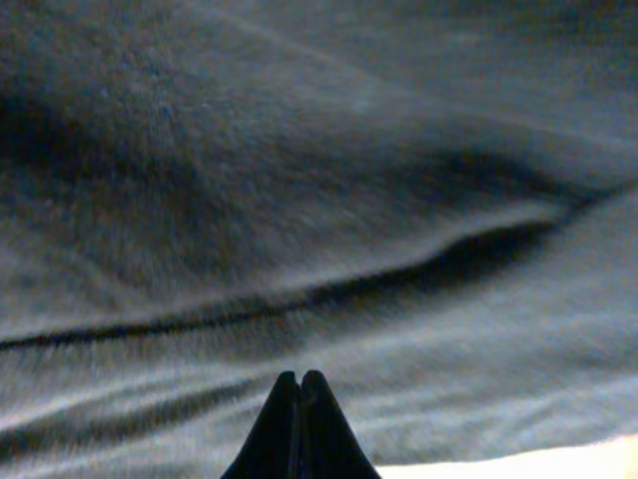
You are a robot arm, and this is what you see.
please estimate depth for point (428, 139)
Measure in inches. Point (428, 139) is at a depth of 3.3 in.
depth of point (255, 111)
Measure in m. Measured from the camera, point (255, 111) is 0.075 m away.
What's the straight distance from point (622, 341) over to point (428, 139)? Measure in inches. A straight line from point (622, 341) to point (428, 139) would be 4.3 in long.
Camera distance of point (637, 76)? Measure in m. Measured from the camera, point (637, 76) is 0.081 m away.
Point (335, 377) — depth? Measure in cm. The z-distance from the camera to point (335, 377) is 12.7 cm.
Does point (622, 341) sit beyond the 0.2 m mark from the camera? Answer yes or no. No.
